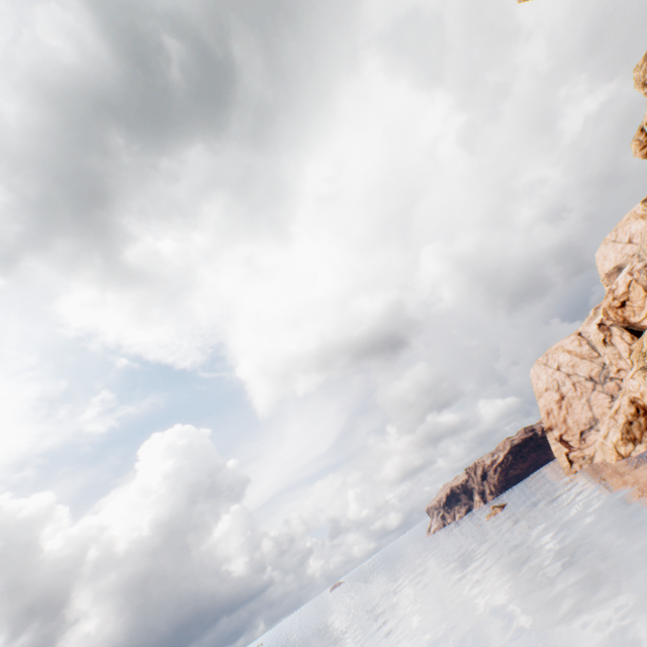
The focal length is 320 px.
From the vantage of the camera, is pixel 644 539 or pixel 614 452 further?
pixel 614 452

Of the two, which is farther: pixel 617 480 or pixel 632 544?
pixel 617 480

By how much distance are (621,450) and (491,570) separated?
36.4m

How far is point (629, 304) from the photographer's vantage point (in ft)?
219

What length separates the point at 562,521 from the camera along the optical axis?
52.7 metres

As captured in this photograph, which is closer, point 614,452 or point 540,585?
point 540,585

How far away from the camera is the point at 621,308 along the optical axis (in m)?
68.1

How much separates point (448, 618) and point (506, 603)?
12450 millimetres

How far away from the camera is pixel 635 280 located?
2554 inches

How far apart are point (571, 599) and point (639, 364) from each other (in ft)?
146

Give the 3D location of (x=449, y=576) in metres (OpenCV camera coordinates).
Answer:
(26.02, 52.35, 66.88)

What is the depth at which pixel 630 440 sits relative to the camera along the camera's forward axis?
204ft

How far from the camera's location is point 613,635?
22766mm

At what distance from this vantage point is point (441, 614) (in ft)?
162

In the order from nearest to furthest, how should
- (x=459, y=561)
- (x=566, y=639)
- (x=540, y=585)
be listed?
(x=566, y=639), (x=540, y=585), (x=459, y=561)

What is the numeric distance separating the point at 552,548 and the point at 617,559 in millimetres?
15889

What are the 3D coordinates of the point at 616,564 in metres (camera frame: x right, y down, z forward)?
(27.86, 22.95, 30.80)

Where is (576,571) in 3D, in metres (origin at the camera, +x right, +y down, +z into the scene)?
(26.96, 26.42, 34.44)

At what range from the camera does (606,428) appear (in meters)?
68.7

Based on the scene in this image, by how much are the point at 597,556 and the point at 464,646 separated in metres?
17.4

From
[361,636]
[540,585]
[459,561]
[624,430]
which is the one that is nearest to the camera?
[540,585]

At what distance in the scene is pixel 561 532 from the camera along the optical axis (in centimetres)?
4844

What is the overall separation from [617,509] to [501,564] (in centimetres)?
2010
